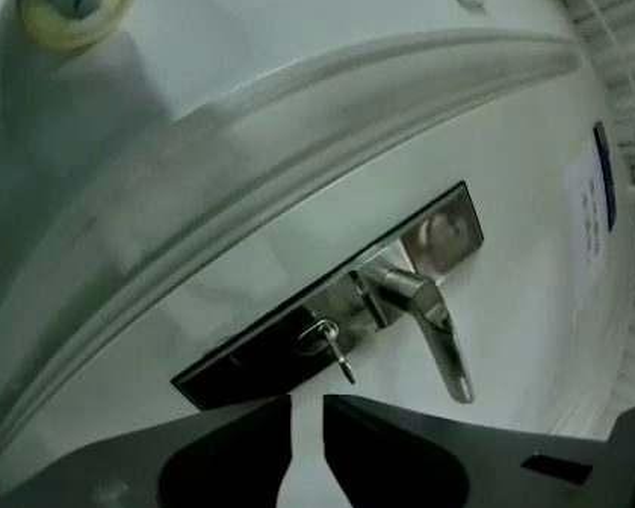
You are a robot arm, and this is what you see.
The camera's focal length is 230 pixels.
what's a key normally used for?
It's used to lock or unlock something, like a door.
Give the depth of the handle at [439, 330] relative to the camera. [cm]
13.7 centimetres
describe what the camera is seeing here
A wrist or gripper camera looks at a white door with a shiny metal plate, a lever handle and a key in the lock, with dark gripper fingers at the bottom edge.
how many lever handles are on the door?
There is one lever handle.
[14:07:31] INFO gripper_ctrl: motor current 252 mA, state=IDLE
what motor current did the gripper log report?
The log reported a motor current of 252 mA.
Say the depth of point [337, 333]. [cm]
17.8 centimetres
